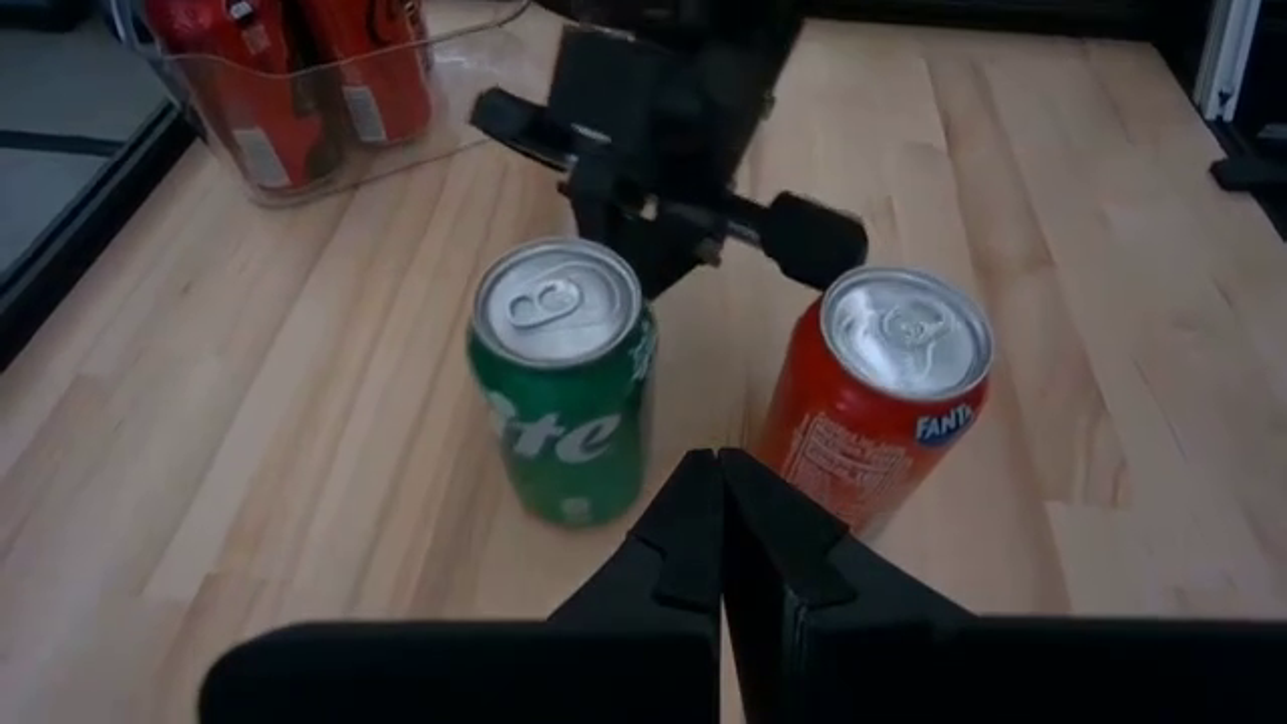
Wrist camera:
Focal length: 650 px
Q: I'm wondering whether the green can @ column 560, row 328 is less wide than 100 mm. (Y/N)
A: Y
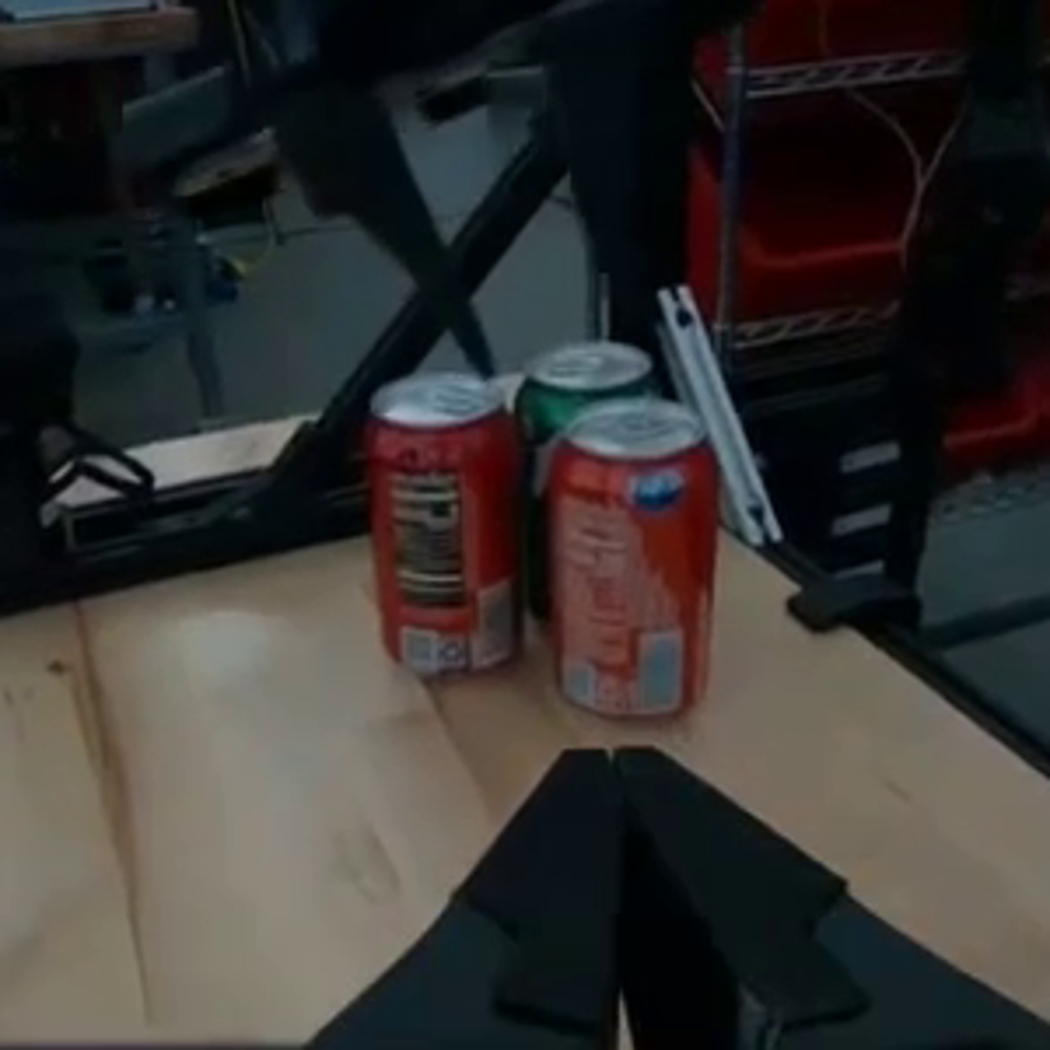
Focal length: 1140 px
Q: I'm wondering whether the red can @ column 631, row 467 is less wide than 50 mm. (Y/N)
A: N
